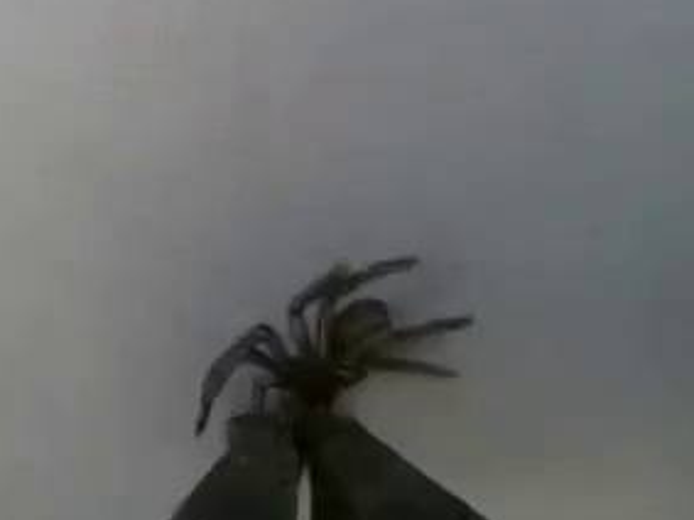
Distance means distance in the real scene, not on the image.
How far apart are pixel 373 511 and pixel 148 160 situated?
45 millimetres

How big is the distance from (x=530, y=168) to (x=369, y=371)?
0.029m

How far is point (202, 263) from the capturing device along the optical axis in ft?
0.303

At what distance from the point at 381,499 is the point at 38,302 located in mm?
47

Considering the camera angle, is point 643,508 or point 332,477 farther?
point 643,508

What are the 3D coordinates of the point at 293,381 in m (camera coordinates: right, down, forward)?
(-0.007, 0.015, 0.097)

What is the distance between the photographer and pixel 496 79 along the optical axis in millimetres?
89

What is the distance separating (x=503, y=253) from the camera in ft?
0.310

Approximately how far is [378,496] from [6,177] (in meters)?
0.055

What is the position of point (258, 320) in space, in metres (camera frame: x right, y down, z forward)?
(-0.011, 0.007, 0.095)

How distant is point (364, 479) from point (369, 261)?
2.5cm

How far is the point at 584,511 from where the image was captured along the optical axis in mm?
105

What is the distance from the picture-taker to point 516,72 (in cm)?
8.9

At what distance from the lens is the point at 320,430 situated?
0.096 m

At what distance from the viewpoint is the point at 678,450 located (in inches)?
4.04

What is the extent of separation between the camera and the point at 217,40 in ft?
0.281

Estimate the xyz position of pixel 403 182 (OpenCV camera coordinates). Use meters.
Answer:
(0.006, -0.008, 0.091)

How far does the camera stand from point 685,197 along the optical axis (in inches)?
3.69
